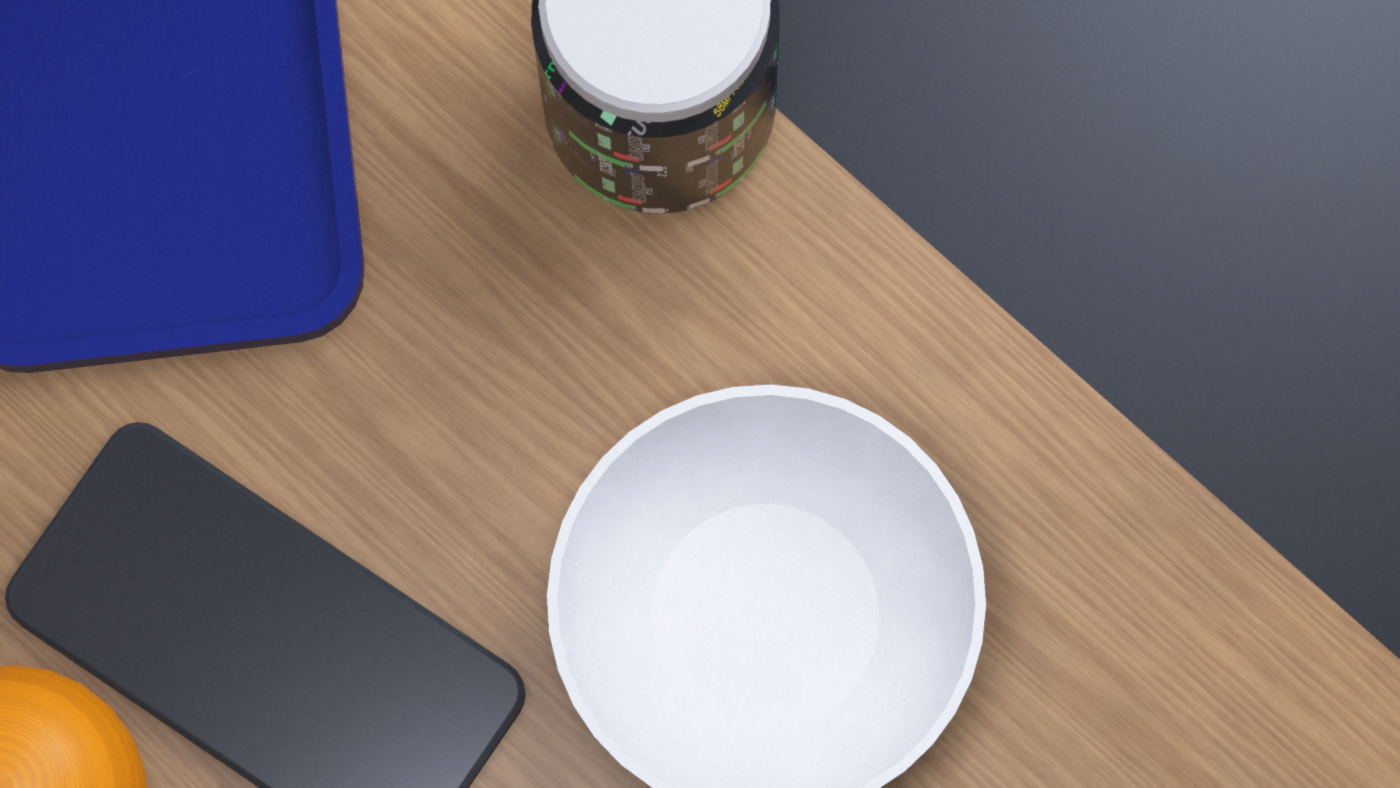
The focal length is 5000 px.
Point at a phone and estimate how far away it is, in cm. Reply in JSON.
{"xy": [256, 630], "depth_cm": 146.7}
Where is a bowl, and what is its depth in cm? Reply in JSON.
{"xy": [766, 595], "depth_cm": 147.3}
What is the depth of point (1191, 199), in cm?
149.9
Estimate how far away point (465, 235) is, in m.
1.50
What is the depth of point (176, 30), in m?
1.51
